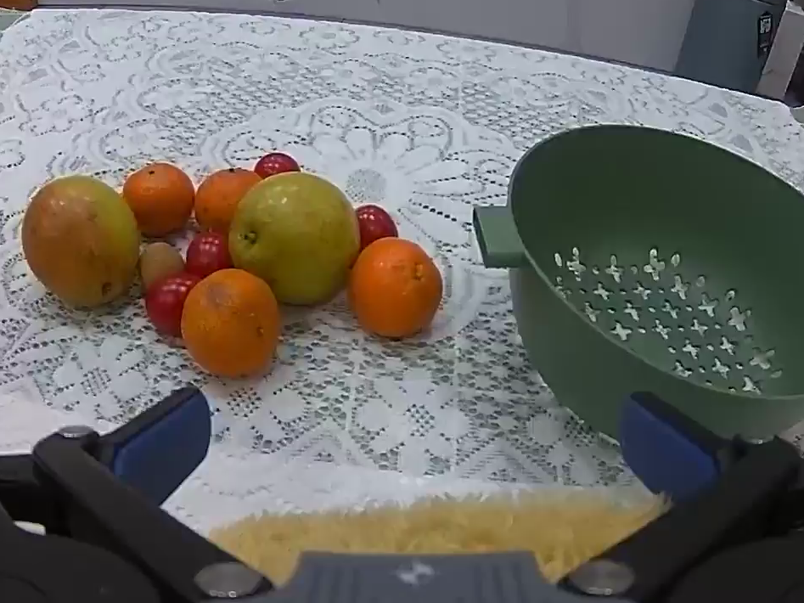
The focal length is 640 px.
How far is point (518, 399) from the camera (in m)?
0.294
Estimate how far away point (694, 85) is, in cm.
64.1
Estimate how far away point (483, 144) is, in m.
0.476
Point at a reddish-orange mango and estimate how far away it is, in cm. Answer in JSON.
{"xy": [79, 239], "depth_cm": 27.5}
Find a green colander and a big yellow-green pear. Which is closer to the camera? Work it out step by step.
Green colander: at (694, 267), depth ≈ 36.7 cm
Big yellow-green pear: at (295, 235), depth ≈ 28.9 cm
Depths: 28.9 < 36.7
Answer: big yellow-green pear
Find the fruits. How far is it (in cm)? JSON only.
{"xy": [240, 249], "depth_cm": 28.8}
